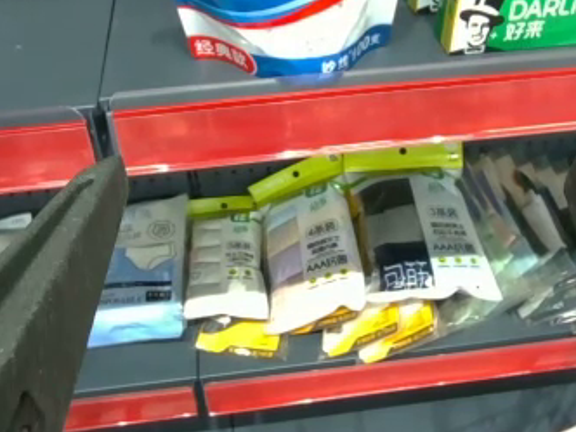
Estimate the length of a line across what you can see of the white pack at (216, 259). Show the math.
True span ≈ 8.6 cm
Edge pixels: (189, 259), (259, 259)
Apparent span = 259 - 189 = 70 px
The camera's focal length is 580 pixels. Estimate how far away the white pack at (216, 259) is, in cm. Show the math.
Distance from the camera = focal length · true span / apparent span = 580 · 8.6 / 70 = 71.3 cm
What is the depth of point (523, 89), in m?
0.35
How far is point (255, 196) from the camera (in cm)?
77.2
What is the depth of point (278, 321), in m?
0.67
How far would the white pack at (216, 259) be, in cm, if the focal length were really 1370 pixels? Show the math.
Distance from the camera = focal length · true span / apparent span = 1370 · 8.6 / 70 = 168.3 cm
